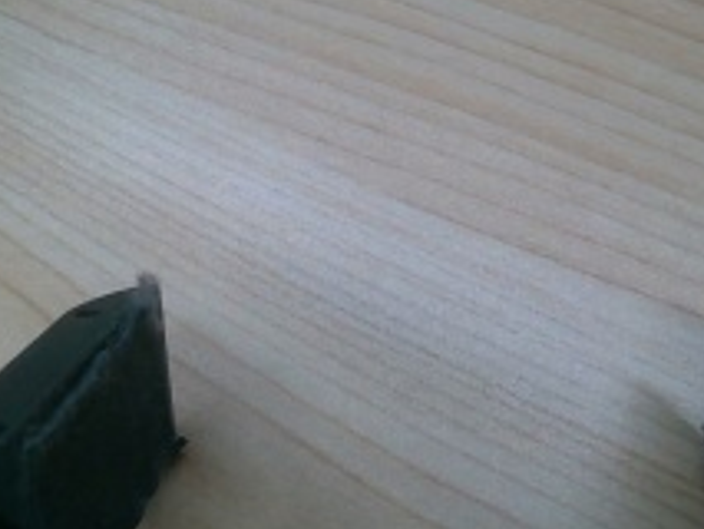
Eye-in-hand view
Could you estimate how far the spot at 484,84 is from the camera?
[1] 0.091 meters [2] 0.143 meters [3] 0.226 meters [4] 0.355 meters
2
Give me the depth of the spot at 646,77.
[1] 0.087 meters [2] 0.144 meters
2
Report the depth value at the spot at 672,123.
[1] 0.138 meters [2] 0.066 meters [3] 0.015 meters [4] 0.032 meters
1
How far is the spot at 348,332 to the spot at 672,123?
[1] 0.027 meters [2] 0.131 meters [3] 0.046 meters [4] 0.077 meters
4
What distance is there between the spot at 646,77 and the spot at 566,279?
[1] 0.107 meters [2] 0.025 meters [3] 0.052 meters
3
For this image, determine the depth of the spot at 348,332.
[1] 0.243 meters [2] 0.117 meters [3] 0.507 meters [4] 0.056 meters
2
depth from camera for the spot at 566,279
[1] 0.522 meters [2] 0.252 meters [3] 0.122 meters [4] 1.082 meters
3
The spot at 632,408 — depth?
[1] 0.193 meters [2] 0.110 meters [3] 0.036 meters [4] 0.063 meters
2
